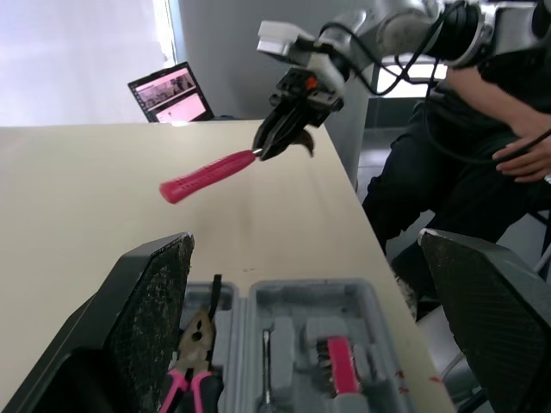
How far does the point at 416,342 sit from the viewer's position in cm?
28.8

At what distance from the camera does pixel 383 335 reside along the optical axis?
0.27 m

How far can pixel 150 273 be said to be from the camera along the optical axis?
0.07 m

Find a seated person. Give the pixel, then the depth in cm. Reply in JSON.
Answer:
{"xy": [464, 171], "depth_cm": 85.6}

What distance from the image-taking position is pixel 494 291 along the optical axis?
70 mm

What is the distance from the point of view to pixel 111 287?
0.218 ft

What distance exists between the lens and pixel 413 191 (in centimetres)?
86.8

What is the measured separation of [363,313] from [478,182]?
0.69 meters

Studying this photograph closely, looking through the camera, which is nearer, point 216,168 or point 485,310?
point 485,310

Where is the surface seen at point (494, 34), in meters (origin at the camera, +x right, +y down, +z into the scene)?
(0.225, -0.182, 0.347)

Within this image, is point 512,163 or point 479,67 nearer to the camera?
point 479,67

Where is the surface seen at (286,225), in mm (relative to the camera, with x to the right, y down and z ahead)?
(11, 20, 422)

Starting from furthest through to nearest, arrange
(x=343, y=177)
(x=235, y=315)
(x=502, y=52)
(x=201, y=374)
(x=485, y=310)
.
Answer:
(x=343, y=177) → (x=502, y=52) → (x=235, y=315) → (x=201, y=374) → (x=485, y=310)

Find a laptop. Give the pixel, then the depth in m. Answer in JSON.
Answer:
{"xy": [171, 93], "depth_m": 1.010}

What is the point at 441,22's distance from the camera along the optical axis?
0.34 m

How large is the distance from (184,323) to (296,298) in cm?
10.2

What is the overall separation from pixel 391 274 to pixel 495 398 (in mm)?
290

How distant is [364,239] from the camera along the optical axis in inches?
15.67

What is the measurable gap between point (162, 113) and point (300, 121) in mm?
721
